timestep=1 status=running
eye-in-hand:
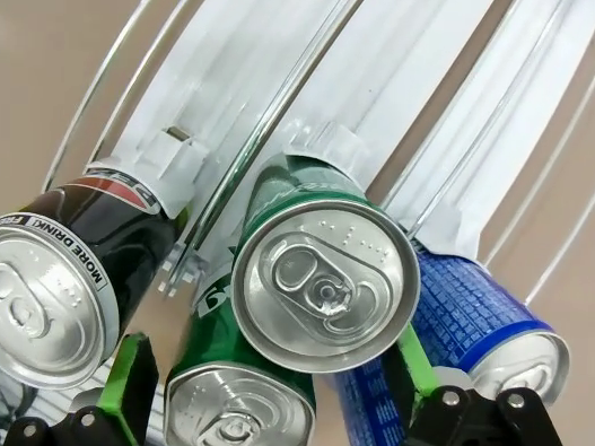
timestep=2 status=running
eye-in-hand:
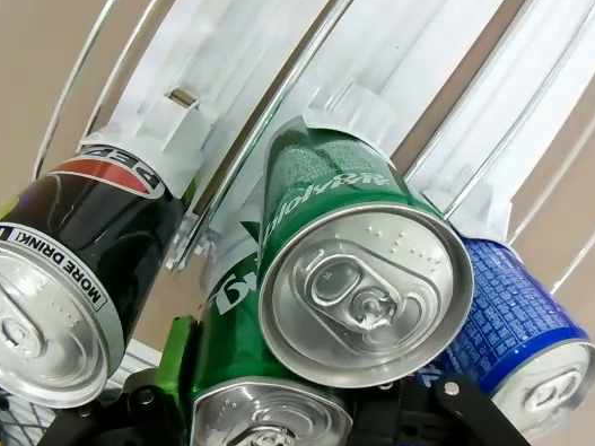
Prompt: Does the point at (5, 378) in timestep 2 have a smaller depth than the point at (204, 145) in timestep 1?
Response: yes

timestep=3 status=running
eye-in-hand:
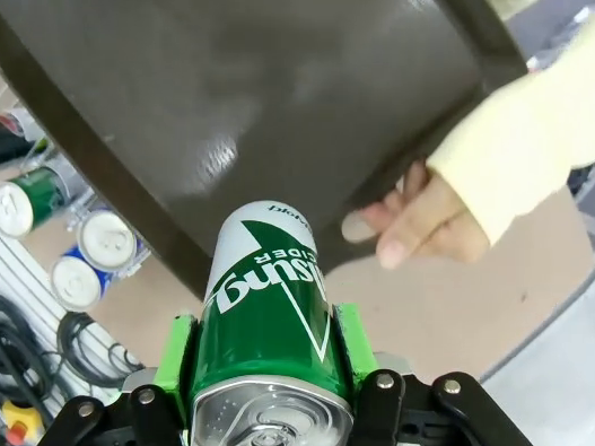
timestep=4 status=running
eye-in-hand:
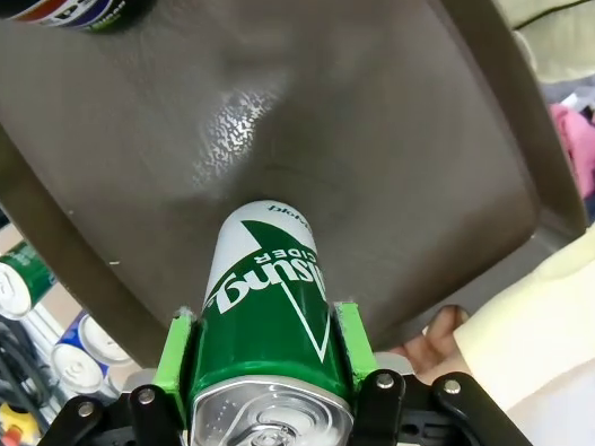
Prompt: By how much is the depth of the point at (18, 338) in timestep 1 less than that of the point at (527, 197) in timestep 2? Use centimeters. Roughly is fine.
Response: 14 centimeters

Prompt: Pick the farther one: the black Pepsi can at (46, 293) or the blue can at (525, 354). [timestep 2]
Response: the blue can

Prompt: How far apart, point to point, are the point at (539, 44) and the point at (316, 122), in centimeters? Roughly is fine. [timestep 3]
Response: around 139 centimeters

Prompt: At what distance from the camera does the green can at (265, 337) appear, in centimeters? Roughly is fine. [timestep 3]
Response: around 11 centimeters

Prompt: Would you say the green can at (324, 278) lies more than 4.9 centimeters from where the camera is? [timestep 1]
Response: yes

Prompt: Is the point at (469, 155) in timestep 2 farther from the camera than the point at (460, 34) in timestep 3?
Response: no

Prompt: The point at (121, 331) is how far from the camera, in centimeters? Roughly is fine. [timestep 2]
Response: around 9 centimeters

